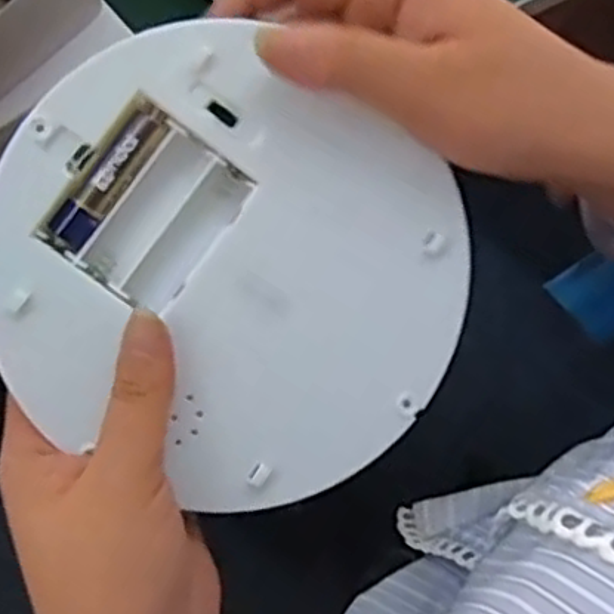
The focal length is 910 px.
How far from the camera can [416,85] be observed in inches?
10.65

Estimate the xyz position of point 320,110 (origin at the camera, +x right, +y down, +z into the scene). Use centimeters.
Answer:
(0.4, -6.2, 28.7)

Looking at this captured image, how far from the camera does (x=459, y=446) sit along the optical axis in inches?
21.63

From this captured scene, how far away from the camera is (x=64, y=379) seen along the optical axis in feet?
0.921

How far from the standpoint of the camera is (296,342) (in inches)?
11.64

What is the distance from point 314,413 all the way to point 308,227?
60mm

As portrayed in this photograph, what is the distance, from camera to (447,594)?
359 millimetres

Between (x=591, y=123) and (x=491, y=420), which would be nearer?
(x=591, y=123)

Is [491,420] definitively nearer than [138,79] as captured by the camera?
No

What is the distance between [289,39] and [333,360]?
0.102 m

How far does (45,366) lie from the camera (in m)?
0.279

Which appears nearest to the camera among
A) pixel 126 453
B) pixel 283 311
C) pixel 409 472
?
pixel 126 453

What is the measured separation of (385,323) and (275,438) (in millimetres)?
52

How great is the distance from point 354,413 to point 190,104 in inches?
4.42

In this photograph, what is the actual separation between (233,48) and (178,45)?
17mm

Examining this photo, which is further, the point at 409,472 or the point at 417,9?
the point at 409,472

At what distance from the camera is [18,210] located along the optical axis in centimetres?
27.5

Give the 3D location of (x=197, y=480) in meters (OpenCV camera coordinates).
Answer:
(-0.035, 0.056, 0.293)

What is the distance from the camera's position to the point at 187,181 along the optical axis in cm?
29.3

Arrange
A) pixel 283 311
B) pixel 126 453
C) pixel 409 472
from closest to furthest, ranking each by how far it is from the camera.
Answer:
pixel 126 453 < pixel 283 311 < pixel 409 472

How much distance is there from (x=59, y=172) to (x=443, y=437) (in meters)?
0.337

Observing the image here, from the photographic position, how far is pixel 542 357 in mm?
566

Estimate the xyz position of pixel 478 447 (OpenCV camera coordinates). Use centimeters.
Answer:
(10.1, 8.3, 55.1)
